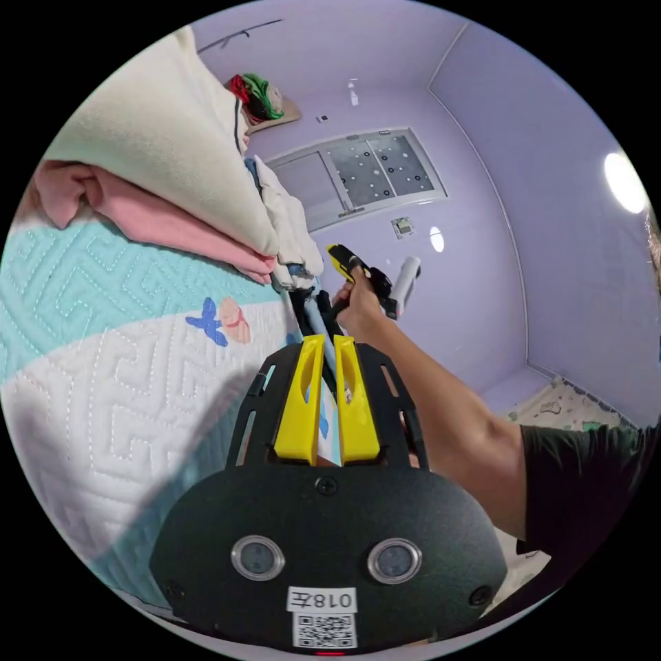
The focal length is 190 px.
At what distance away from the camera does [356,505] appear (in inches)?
1.60

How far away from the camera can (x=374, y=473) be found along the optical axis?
0.159 feet

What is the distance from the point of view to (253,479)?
0.151 ft

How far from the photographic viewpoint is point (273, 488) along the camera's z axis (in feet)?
0.145

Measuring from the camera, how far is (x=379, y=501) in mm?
41

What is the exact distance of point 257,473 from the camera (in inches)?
1.88
